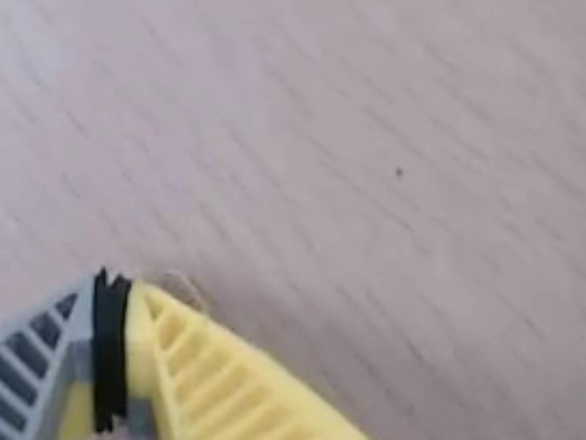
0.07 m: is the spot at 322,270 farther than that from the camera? Yes
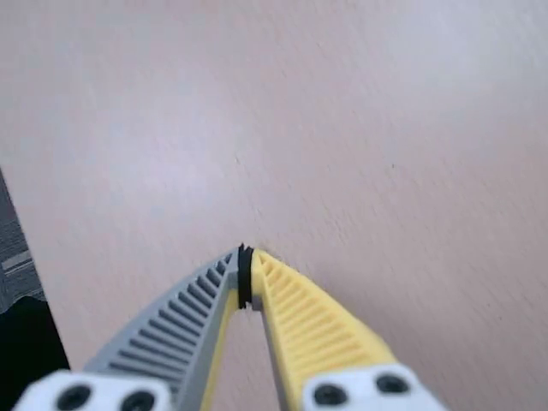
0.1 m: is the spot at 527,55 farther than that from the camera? Yes
